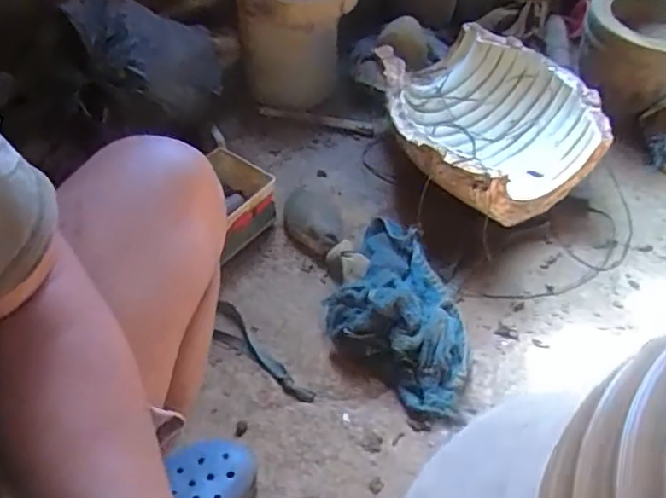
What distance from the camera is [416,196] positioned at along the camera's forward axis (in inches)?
39.73

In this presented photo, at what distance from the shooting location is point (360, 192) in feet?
3.40

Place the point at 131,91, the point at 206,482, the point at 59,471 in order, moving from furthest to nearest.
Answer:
the point at 131,91, the point at 206,482, the point at 59,471

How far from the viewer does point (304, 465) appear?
746 mm

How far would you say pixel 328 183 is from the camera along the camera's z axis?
3.424 feet

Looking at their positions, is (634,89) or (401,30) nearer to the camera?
(634,89)

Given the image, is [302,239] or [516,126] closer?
[302,239]

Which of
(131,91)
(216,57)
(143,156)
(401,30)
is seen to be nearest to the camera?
(143,156)

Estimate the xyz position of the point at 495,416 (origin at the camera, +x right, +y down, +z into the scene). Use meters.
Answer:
(0.134, 0.138, 0.501)

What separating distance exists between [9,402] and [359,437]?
482 millimetres

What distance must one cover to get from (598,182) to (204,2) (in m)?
0.77

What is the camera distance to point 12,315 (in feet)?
1.18

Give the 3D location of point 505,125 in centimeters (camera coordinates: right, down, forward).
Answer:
(29.4, -21.1, 103.9)

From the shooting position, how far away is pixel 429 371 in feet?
2.57

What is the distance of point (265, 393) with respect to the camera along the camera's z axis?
795 mm

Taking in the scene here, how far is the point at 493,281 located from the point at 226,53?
59.5cm

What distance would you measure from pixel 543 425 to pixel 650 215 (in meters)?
0.65

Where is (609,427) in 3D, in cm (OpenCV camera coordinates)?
(13.0, 8.4, 28.7)

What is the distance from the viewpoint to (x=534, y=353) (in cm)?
84.8

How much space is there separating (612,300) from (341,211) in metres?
0.44

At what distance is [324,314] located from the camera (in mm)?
856

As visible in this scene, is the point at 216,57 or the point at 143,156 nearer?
the point at 143,156

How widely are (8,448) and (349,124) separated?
32.88 inches
